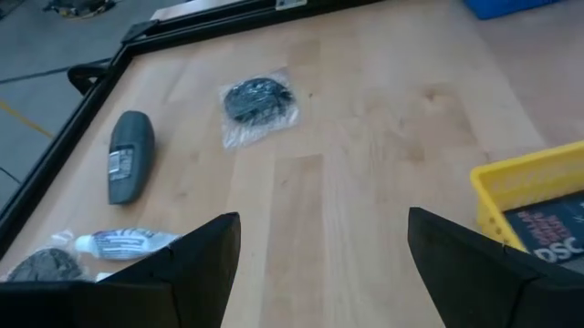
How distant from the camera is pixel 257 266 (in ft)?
0.801

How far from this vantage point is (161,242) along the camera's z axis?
262 millimetres

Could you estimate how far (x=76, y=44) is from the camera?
10.075 ft

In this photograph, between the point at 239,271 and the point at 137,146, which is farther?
the point at 137,146

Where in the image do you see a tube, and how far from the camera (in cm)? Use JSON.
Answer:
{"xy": [119, 244], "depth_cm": 26.9}

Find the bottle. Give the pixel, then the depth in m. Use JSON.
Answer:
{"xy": [128, 164], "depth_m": 0.318}

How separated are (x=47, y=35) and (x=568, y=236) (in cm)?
473.9

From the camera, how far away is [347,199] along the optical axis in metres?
0.259

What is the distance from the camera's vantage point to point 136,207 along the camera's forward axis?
1.038 feet

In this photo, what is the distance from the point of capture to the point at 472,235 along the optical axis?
0.081m

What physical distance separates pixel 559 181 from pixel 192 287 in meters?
0.232

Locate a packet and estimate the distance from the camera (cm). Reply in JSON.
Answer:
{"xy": [258, 101], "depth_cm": 35.5}

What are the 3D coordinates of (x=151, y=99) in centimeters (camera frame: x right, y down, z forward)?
(-21.2, -10.0, 43.6)

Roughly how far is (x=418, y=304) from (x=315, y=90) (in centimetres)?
25.0

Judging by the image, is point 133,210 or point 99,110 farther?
point 99,110

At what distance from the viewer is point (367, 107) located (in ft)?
1.041

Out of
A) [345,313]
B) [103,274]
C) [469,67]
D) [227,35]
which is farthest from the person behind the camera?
[227,35]

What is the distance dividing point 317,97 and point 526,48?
22.8cm

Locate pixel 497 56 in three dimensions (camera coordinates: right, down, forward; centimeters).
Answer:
(21.9, -11.9, 31.5)

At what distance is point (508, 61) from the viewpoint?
0.307 m
